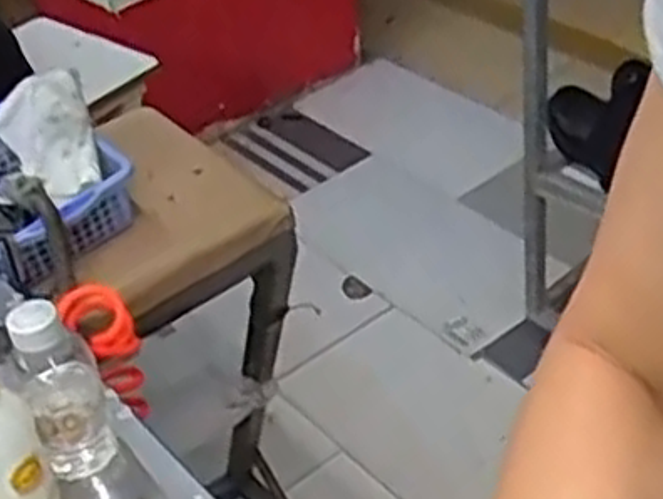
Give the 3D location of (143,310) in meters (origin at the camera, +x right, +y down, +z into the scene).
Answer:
(-0.177, 0.058, 1.001)

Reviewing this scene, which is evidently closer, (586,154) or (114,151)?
(114,151)

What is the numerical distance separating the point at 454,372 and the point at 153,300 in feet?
3.351

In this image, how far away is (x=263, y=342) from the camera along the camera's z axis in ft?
4.111

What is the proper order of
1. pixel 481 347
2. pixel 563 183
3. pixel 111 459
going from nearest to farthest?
pixel 111 459, pixel 563 183, pixel 481 347

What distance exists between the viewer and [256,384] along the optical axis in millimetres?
1418

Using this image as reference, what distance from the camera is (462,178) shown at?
7.814ft

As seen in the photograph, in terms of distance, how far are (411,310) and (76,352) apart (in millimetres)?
1408

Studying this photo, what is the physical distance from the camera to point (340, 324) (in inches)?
81.79

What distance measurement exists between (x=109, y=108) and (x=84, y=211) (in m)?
0.598

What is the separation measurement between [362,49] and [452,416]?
52.30 inches

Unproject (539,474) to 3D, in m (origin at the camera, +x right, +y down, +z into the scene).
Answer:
(0.069, 0.075, 0.356)

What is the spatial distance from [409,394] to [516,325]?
0.241m

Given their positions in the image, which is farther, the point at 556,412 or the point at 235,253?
the point at 235,253

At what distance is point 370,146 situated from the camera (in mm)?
2677

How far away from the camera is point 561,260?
6.040 feet

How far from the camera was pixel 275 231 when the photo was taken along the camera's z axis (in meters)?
1.061

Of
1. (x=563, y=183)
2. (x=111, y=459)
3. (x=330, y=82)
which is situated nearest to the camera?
(x=111, y=459)

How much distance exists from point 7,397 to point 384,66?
7.395ft

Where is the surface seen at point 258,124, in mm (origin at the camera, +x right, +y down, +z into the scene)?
(-186, -318, 2728)

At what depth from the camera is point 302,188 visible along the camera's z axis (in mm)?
2510

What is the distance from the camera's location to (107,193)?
999mm

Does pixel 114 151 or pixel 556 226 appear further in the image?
pixel 556 226
